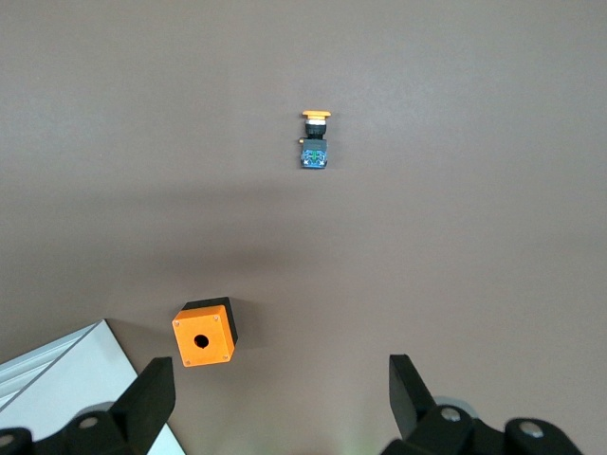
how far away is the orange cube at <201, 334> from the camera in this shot Roughly 21.1in.
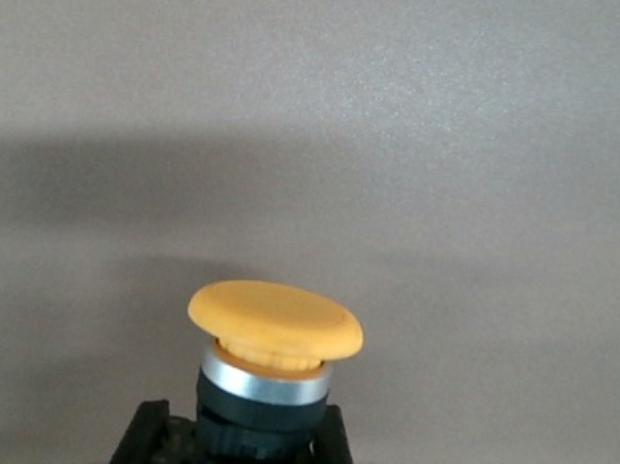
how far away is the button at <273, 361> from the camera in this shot Roughly 5.2in.
